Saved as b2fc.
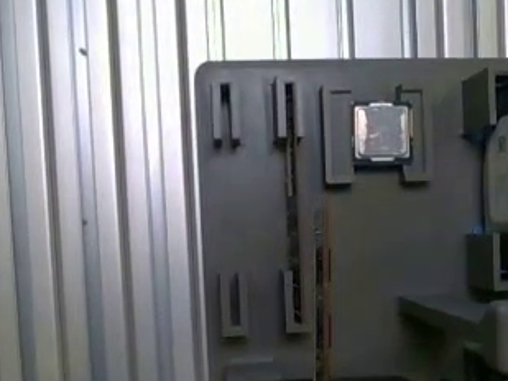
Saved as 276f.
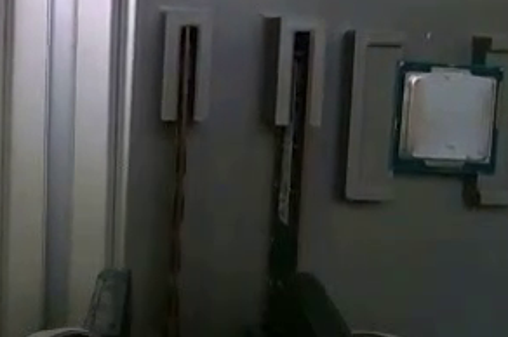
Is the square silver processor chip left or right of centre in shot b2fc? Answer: right
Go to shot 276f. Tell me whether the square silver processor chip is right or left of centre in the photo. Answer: right
